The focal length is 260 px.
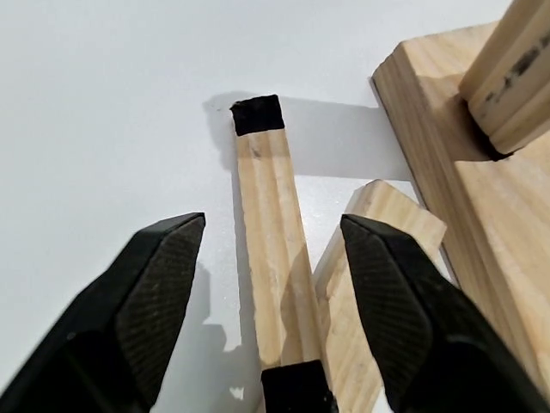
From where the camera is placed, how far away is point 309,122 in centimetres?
14.4

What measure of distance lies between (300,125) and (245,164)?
4.5 cm

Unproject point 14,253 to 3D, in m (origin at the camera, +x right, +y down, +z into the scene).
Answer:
(-0.115, 0.018, 0.115)

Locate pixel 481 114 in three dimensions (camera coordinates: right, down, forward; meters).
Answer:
(0.094, -0.044, 0.117)

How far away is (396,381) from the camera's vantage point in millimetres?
61

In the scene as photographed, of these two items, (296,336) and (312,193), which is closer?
(296,336)

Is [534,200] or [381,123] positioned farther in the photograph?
[381,123]

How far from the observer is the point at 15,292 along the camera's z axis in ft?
0.37

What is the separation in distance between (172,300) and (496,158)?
0.15 metres

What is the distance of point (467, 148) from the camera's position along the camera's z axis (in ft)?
0.40

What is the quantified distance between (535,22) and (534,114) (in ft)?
0.10

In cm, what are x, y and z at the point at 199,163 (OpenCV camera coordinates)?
(-3.7, -2.5, 13.3)

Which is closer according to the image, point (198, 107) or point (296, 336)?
point (296, 336)

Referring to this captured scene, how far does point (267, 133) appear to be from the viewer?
0.401 feet

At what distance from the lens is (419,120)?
13.3cm

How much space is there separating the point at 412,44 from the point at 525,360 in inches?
6.05

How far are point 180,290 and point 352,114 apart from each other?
12.9cm

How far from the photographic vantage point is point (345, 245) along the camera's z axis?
0.09 meters

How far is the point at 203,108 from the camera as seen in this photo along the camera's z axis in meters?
0.14

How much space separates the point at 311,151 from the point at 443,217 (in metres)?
0.07

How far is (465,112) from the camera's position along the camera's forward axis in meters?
0.13
